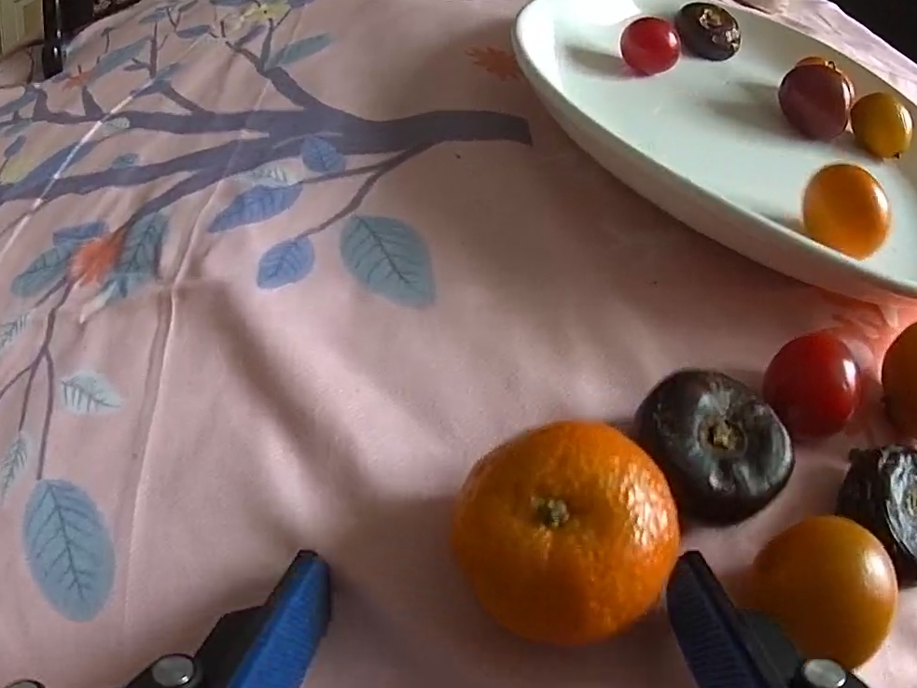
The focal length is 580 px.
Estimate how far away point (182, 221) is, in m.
0.174
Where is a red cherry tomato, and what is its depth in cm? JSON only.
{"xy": [811, 386], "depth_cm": 13.5}
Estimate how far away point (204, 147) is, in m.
0.201
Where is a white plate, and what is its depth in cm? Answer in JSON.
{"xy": [696, 137], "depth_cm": 22.0}
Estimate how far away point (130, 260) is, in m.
0.165
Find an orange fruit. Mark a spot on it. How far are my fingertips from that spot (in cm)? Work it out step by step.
Where the fingertips would meet: pixel (495, 557), depth ≈ 13.1 cm
Orange fruit: pixel (567, 521), depth ≈ 9.9 cm
Ahead = object depth - fingertip depth = 9.9 - 13.1 = -3.2 cm
Right of the fingertips ≈ 1.3 cm
Down from the fingertips ≈ -1.5 cm
Total distance = sqrt(ahead^2 + right^2 + down^2) = sqrt((-3.2)^2 + 1.3^2 + (-1.5)^2) = 3.8 cm
